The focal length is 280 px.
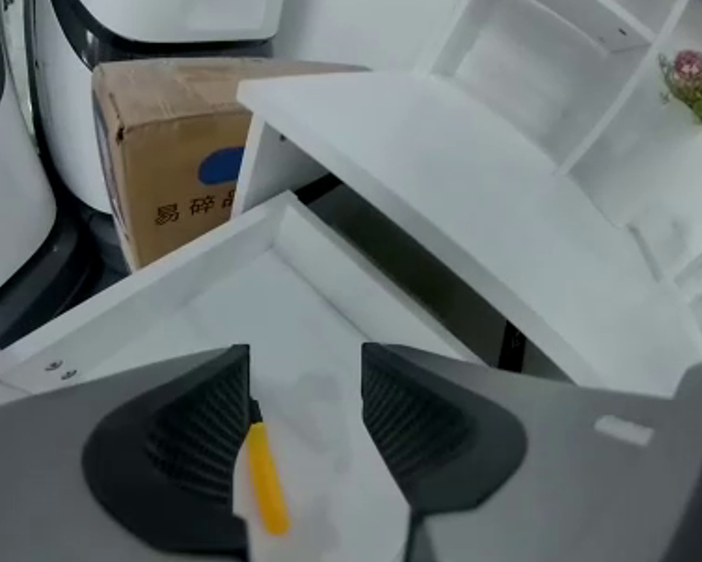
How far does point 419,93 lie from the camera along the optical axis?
0.992 feet

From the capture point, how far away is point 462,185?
0.632 ft

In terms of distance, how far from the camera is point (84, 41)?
0.22 m

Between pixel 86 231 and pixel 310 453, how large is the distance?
762 millimetres

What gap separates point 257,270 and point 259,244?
0.108 feet

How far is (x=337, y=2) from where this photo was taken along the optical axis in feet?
1.68

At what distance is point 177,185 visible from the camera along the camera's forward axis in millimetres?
296

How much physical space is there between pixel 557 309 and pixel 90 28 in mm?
669

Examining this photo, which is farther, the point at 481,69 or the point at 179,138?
the point at 481,69

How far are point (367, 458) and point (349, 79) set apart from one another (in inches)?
14.83

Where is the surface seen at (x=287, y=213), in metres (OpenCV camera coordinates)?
(-0.065, -0.070, 0.282)

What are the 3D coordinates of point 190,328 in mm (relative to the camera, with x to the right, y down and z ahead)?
(-152, 52, 250)

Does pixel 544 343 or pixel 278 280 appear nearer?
pixel 544 343

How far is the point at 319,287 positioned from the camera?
12.70 inches

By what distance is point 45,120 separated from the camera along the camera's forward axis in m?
0.34

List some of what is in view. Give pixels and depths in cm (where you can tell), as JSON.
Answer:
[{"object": "open white drawer", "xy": [166, 304], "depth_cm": 22.3}, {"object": "screwdriver", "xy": [263, 479]}]

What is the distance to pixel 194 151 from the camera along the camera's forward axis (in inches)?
10.66
